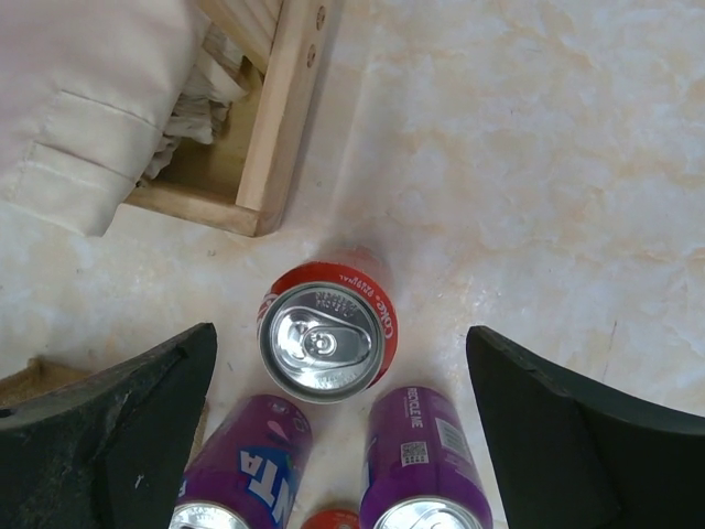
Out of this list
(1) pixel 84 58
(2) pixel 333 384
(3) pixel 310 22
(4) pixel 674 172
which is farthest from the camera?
(4) pixel 674 172

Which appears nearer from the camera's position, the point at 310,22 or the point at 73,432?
the point at 73,432

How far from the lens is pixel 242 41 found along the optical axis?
0.677 feet

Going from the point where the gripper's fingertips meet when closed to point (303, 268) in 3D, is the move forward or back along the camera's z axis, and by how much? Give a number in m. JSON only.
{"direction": "forward", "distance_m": 0.040}

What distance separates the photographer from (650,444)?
58 mm

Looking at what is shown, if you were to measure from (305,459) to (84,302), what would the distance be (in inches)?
7.67

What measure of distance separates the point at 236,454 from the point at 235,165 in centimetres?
17.5

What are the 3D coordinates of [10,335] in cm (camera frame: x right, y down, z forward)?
(-25.6, 5.1, 32.0)

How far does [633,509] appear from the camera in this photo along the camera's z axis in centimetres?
6.3

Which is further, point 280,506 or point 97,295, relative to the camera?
point 97,295

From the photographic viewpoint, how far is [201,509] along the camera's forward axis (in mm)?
202

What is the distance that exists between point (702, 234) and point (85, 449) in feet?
1.113

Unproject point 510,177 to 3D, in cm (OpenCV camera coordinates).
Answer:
(10.1, -5.8, 27.6)

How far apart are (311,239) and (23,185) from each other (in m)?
0.157

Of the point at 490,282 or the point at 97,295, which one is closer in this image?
the point at 490,282

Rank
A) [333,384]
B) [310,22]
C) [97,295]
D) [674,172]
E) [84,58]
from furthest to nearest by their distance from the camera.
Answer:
[97,295] > [674,172] > [310,22] > [84,58] > [333,384]

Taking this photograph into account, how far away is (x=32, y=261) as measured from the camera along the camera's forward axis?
309 millimetres

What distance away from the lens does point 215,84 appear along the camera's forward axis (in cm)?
24.5

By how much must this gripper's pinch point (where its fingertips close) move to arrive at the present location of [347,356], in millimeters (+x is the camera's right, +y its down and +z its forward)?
(2, 17, 33)

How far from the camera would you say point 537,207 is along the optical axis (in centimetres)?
27.7

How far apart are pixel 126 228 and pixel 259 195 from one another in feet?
0.412

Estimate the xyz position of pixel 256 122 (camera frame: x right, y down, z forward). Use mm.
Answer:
(-51, -78, 230)

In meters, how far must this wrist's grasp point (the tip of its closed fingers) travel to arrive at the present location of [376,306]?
0.036

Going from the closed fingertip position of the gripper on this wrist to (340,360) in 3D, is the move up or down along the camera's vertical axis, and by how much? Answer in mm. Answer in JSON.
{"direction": "down", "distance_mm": 19}

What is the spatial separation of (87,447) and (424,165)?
244 mm

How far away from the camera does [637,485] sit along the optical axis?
0.061 metres

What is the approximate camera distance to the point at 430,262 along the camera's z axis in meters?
0.288
